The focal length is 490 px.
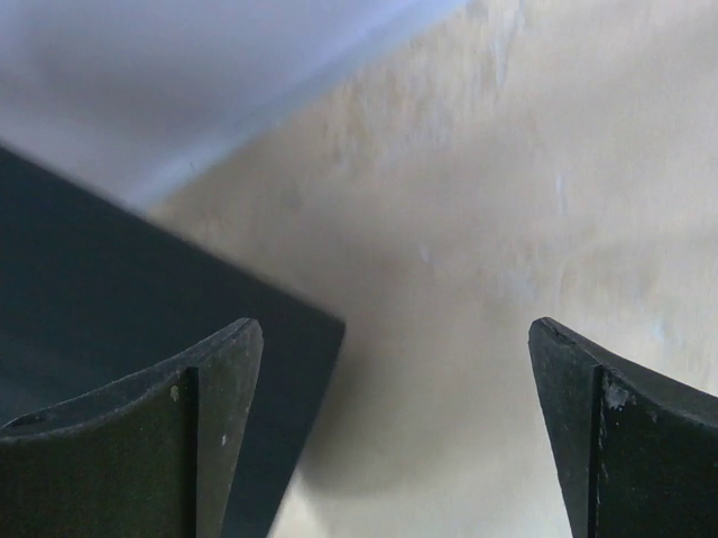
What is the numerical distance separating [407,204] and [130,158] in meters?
0.312

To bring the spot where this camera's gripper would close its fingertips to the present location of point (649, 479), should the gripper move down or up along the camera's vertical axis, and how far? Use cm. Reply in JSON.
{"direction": "down", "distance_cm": 1.7}

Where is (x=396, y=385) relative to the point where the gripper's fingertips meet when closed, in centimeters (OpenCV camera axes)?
(1.3, 5.5, 15.2)

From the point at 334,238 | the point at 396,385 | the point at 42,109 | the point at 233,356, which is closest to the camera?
the point at 233,356

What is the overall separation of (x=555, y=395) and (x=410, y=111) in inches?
9.22

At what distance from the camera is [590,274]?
0.745 feet

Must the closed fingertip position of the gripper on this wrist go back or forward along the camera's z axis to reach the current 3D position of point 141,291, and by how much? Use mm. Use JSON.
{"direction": "forward", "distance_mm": 60}

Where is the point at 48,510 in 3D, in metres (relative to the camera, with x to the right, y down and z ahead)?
(-0.039, 0.031, 0.064)

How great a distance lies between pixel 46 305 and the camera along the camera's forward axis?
0.636 ft

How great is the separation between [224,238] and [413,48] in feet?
0.760

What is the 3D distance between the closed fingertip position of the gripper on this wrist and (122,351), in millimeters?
116

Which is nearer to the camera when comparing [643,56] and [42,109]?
[643,56]

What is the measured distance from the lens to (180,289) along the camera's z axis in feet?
0.706

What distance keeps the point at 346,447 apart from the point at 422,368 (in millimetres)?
85

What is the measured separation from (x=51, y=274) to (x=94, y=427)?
0.493 ft

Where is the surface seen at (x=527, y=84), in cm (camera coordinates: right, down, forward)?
(9.2, -10.1, 25.8)

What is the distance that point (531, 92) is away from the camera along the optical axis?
256 mm

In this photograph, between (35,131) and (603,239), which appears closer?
(603,239)

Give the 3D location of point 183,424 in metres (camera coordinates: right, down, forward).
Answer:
(-0.035, 0.031, 0.100)

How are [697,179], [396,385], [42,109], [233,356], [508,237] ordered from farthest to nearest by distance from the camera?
1. [42,109]
2. [396,385]
3. [508,237]
4. [697,179]
5. [233,356]

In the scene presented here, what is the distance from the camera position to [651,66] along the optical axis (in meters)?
0.216

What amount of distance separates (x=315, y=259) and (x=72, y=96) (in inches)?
8.82

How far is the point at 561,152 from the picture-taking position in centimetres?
24.2

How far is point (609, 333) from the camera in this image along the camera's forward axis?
0.219 metres

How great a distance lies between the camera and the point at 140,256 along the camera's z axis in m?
0.214

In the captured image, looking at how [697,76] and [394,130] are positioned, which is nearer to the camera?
[697,76]

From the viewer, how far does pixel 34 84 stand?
36.6cm
